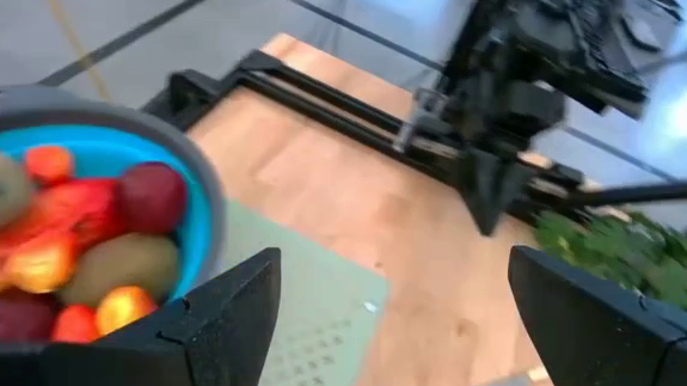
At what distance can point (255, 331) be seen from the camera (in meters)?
0.087

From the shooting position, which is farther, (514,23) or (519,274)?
(514,23)

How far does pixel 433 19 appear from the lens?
2.703 metres

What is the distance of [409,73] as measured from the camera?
2.294 meters

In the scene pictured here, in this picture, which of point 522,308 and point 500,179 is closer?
point 522,308

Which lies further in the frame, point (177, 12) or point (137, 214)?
point (177, 12)

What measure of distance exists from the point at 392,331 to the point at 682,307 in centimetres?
34.5

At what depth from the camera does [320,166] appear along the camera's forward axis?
0.597 metres

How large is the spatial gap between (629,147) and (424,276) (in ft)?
8.240

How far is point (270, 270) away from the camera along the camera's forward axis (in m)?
0.095

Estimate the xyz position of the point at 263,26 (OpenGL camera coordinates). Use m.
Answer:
(-0.466, 0.970, -2.268)

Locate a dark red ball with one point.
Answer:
(152, 196)

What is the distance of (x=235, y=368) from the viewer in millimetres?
78

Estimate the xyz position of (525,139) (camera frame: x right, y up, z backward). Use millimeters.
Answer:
(184, 54, -383)

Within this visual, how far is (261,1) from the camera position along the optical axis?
2.421 m

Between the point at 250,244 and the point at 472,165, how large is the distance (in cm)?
22.5

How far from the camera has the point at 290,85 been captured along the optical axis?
677 millimetres

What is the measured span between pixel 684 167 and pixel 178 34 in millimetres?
3113
